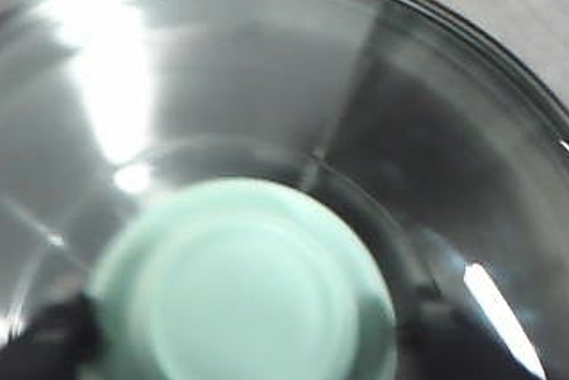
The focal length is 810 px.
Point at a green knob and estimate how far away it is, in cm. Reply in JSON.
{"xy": [247, 343], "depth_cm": 11.4}
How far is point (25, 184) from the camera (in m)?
0.172
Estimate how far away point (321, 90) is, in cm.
18.4
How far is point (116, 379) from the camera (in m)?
0.123
